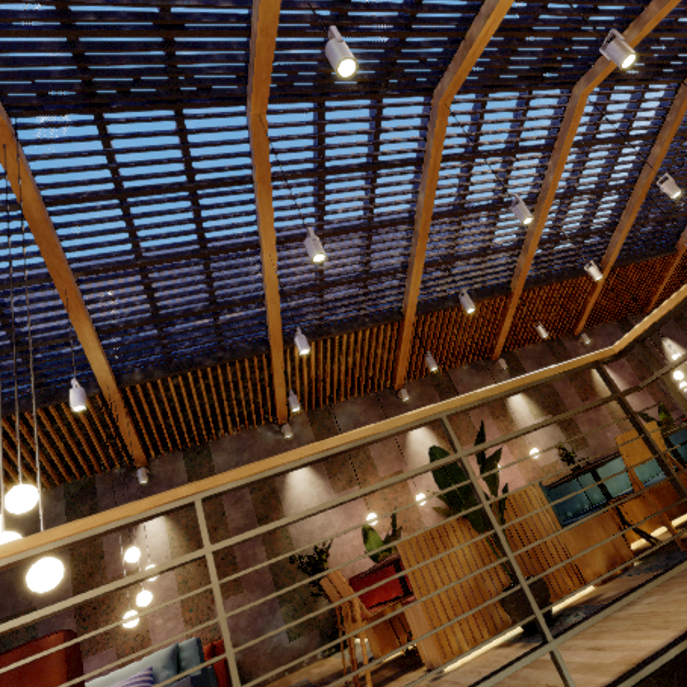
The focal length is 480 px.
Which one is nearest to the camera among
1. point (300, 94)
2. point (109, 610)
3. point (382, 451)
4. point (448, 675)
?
point (448, 675)

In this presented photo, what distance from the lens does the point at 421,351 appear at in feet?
34.9

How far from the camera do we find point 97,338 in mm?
7451

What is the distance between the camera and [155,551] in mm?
8882

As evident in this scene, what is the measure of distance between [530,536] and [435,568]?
789 millimetres

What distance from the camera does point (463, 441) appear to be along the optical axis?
419 inches

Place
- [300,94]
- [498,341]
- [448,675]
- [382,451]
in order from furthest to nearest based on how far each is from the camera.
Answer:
[498,341]
[382,451]
[300,94]
[448,675]

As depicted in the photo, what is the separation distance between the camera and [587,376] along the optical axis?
11948 mm

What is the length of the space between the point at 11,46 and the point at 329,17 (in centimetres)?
304

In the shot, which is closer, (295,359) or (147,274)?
(147,274)

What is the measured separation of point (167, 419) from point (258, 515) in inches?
96.4

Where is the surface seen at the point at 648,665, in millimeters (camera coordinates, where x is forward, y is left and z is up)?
(1661, -1070, -1122)

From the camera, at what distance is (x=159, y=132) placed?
5950mm

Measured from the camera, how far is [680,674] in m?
1.64

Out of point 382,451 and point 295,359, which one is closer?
point 295,359

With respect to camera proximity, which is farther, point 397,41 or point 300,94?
point 300,94

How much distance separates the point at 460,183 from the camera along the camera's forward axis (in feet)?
26.5

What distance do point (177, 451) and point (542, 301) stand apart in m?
8.57

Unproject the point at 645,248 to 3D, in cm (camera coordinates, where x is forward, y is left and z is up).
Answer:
(1143, -758, 237)

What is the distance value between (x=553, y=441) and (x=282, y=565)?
645cm

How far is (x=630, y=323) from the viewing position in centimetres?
1306

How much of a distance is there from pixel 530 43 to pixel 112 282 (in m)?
32.0

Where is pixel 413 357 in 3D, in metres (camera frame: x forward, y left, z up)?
(10.70, -1.60, -0.30)
